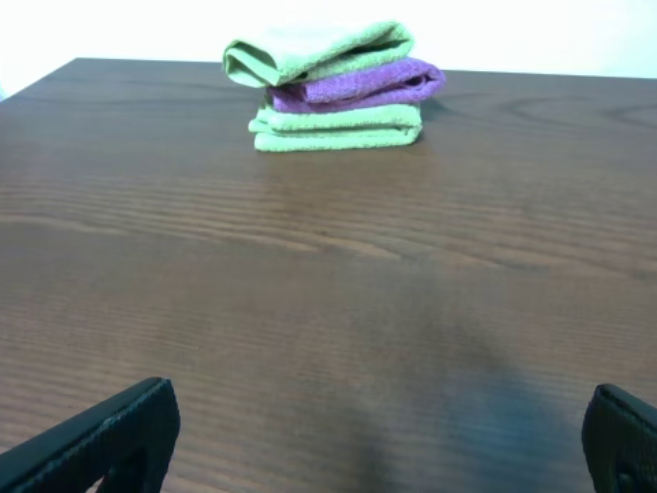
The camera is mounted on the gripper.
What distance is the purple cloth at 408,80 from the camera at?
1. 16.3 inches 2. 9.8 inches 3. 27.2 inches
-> 1
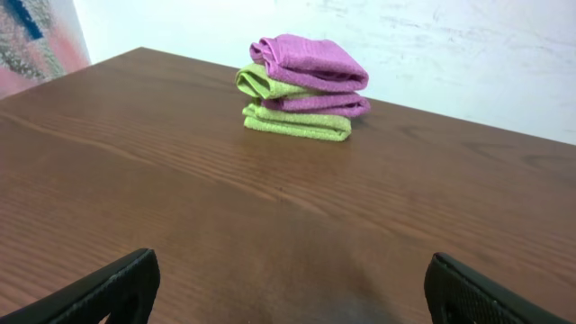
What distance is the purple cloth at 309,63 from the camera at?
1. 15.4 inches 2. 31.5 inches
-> 1
